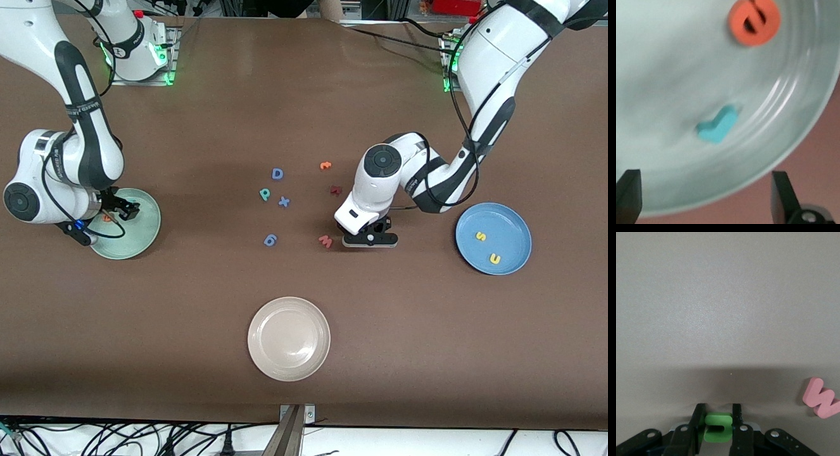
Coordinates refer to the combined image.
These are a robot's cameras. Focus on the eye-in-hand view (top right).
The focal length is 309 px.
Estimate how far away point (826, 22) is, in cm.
15.2
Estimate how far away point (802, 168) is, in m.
0.23
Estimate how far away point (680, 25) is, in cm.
15.6
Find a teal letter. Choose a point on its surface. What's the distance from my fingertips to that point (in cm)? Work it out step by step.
Where the fingertips would meet: at (708, 184), depth ≈ 16.4 cm
Teal letter: at (717, 125), depth ≈ 18.4 cm
Forward = object depth − fingertip depth = 18.4 − 16.4 = 2.0 cm
Right of the fingertips ≈ 0.4 cm
Down from the fingertips ≈ -2.9 cm
Distance = √(forward² + right² + down²) = √(2.0² + 0.4² + (-2.9)²) = 3.5 cm
